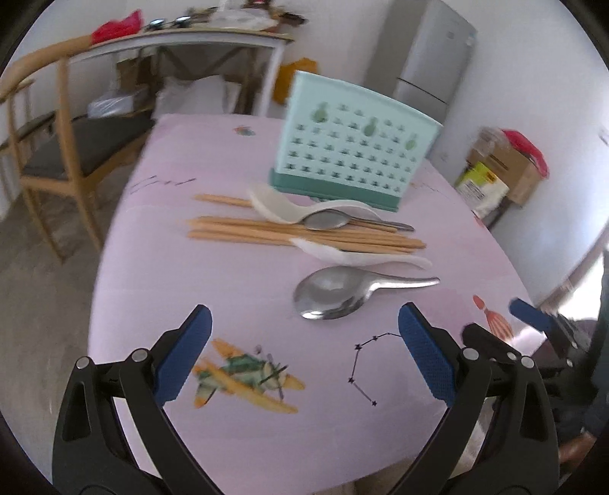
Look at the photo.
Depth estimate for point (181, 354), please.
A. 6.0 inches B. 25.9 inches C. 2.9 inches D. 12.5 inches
C
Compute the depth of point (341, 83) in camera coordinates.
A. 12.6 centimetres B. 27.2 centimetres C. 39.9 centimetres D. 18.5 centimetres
D
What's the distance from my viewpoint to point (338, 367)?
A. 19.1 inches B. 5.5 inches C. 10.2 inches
B
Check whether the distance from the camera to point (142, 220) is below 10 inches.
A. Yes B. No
A
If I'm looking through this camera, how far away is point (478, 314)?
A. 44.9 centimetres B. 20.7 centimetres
B
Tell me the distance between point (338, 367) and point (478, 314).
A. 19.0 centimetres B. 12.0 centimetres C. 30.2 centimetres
A
